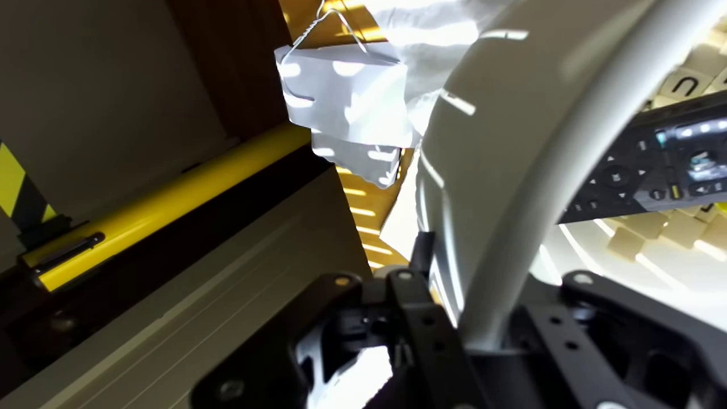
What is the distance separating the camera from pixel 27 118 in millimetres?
1650

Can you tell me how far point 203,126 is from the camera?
7.349 feet

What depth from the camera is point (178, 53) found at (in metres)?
2.08

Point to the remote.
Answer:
(659, 162)

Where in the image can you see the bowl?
(500, 124)

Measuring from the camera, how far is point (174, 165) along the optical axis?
7.037 feet

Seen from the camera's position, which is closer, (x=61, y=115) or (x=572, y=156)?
(x=572, y=156)

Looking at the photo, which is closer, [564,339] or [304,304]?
[564,339]

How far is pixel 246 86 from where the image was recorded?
76.15 inches

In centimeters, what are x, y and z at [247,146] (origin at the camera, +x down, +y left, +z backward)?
(-12.3, 24.1, -84.4)

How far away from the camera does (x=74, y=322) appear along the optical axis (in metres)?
0.88

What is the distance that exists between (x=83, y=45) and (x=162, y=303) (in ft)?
4.82

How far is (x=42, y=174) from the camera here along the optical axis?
1711mm

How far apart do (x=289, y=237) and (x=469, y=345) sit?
3.070 feet

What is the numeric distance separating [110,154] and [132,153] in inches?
3.71

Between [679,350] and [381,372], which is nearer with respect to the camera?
[679,350]

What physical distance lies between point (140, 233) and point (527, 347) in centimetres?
69.0

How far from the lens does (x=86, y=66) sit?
1784 mm

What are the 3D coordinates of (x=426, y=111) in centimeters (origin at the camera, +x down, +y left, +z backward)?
(-8.5, -5.3, -36.8)
